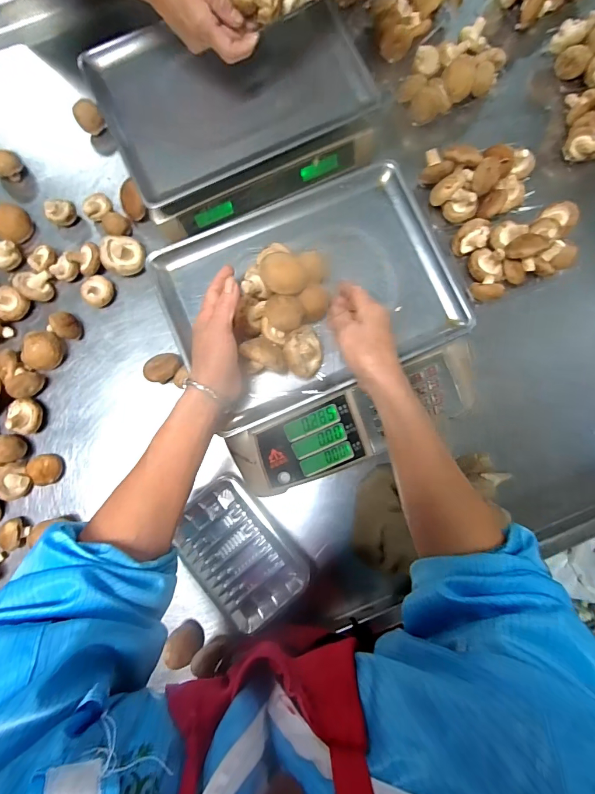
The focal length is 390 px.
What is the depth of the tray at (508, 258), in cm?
56.6
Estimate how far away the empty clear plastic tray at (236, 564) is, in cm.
53.2
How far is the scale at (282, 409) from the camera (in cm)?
51.3
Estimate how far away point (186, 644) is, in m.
0.50
